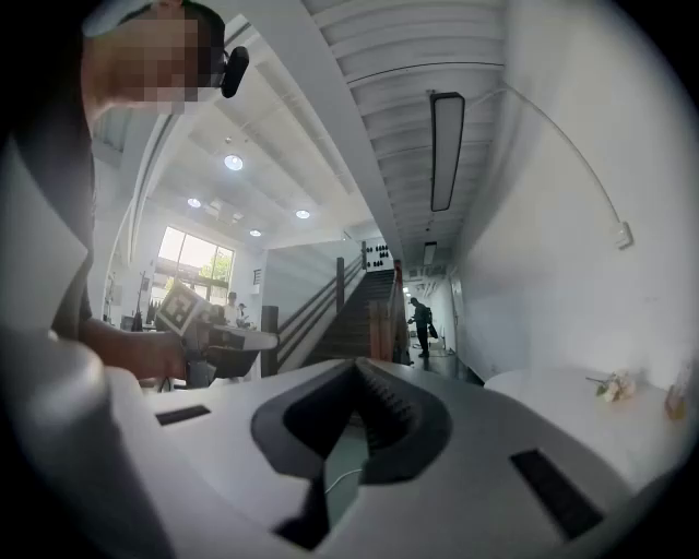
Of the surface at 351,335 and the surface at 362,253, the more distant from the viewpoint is the surface at 362,253.
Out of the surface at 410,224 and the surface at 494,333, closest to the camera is the surface at 494,333.
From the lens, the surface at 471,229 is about 2.2 m away.
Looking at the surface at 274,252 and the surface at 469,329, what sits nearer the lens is the surface at 274,252.
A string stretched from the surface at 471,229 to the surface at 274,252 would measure 3.0 m.
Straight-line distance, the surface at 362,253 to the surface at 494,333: 5.2 m.
